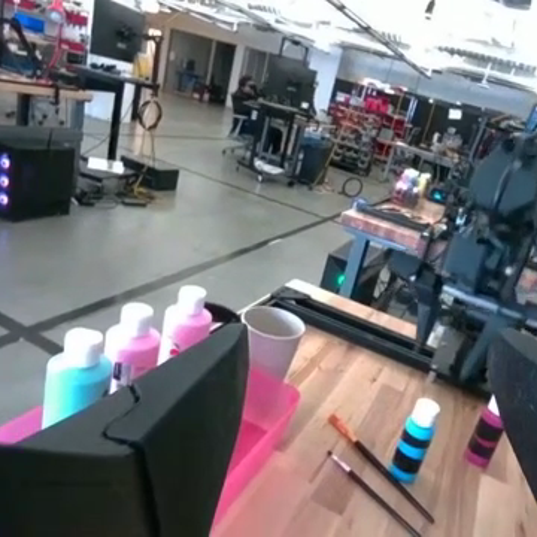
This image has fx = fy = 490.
For the small blue bottle at column 78, row 367 to come early in a sideways sweep across the picture, which side should the sweep start on, right or left? Answer: Left
Nudging the small blue bottle at column 78, row 367 so it sits further from the image's vertical centre line means moving it which way, left or right? Answer: Left
